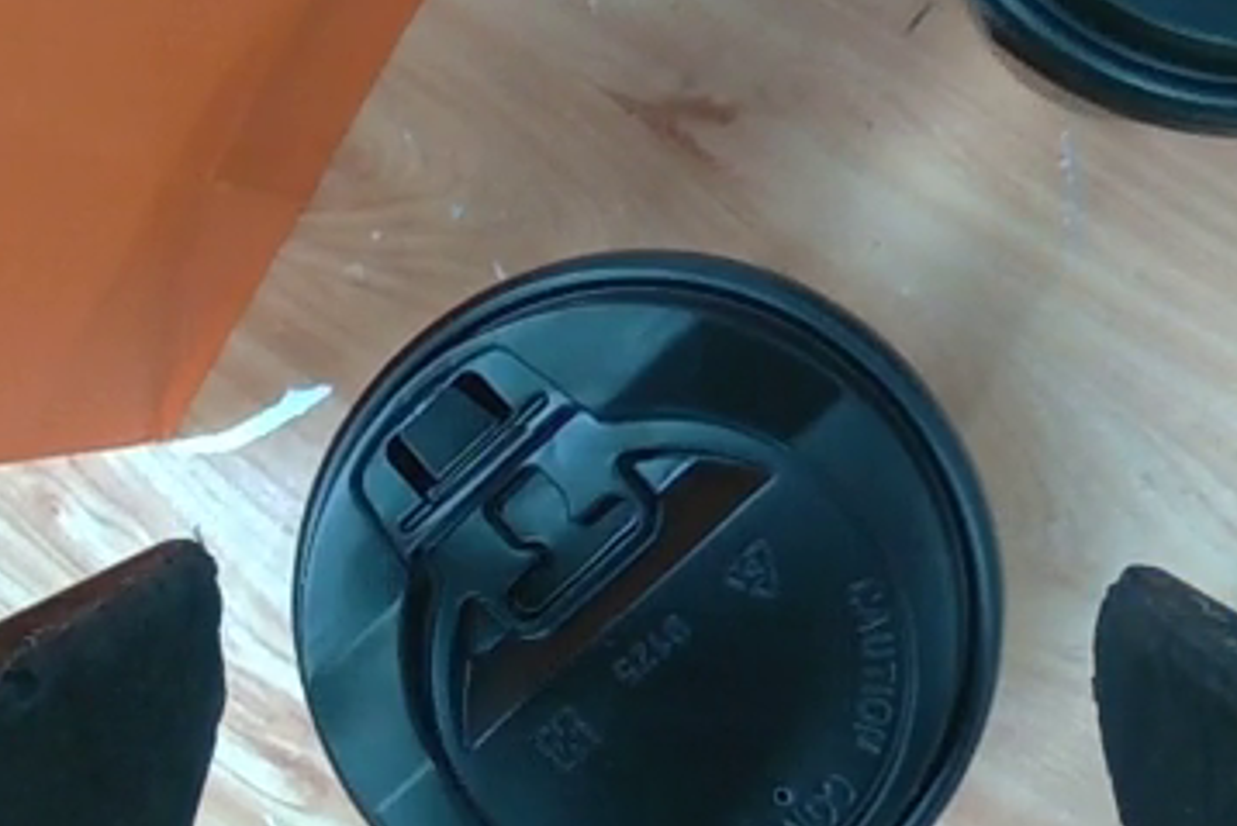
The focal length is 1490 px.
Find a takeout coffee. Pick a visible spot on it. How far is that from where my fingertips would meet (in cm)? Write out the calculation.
Where the fingertips would meet: at (654, 582), depth ≈ 14.9 cm
Takeout coffee: at (734, 741), depth ≈ 17.7 cm
Ahead = object depth - fingertip depth = 17.7 - 14.9 = 2.8 cm
Right of the fingertips ≈ 0.8 cm
Down from the fingertips ≈ 2.2 cm
Distance = √(ahead² + right² + down²) = √(2.8² + 0.8² + 2.2²) = 3.6 cm
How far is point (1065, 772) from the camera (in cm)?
27.0
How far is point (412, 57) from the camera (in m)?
0.278
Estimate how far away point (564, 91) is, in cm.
27.6
